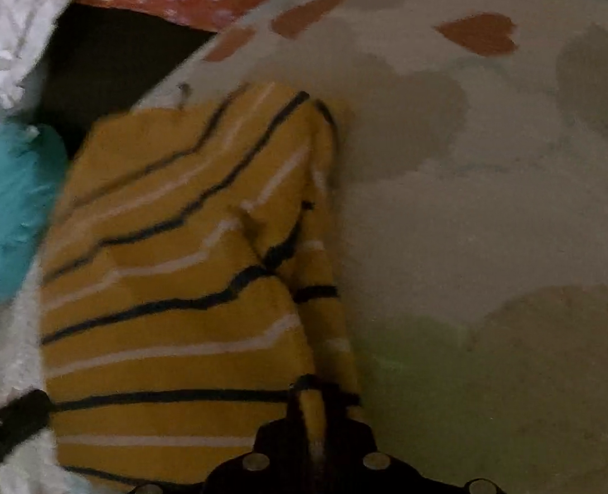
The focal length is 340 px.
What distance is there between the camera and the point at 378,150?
0.182m

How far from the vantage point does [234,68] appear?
327 mm

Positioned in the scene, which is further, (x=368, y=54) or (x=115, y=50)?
(x=115, y=50)

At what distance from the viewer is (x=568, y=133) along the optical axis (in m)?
0.127

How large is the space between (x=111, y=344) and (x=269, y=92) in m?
0.152

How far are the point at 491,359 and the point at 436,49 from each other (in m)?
0.196

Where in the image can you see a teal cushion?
(13, 208)

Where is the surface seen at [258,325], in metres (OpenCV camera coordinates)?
(-0.017, 0.029, 0.126)

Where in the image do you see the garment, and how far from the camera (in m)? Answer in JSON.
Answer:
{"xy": [180, 277], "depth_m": 0.143}

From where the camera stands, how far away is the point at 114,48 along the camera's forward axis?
0.424 m

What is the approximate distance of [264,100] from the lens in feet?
0.549

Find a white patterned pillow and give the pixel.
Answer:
[24, 3]

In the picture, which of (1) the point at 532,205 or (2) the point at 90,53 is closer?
(1) the point at 532,205

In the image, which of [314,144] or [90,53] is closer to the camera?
[314,144]

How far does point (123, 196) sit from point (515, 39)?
0.862ft

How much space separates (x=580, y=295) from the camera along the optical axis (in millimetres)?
100

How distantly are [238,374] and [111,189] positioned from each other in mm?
139

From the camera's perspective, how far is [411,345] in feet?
0.421

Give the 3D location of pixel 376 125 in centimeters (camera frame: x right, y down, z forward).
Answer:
(4.2, -7.2, 19.0)

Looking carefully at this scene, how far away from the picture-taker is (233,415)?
0.386ft
